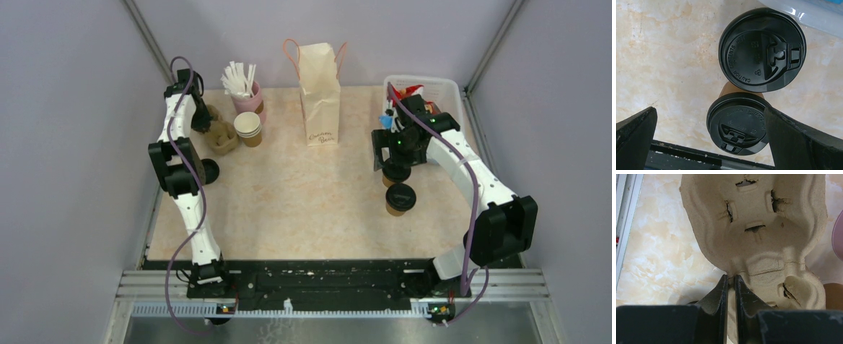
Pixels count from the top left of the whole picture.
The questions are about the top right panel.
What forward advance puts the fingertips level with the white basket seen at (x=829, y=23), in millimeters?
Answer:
About 57 mm along the axis.
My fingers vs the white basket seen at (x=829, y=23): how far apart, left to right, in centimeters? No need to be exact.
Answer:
It comes to 10 cm right.
